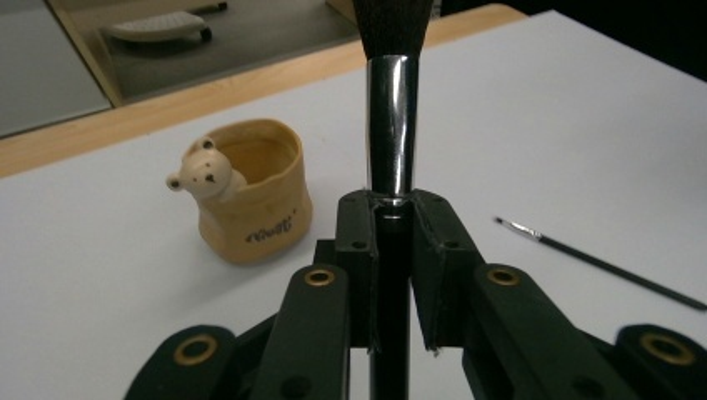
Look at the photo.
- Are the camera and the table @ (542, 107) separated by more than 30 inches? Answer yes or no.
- No.
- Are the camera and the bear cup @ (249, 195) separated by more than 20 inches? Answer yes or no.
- No.
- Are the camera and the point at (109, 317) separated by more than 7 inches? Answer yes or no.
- Yes.
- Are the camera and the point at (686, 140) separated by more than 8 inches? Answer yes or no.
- Yes.
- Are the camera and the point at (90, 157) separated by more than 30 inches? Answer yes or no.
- No.
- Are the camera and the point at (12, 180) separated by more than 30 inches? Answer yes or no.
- No.
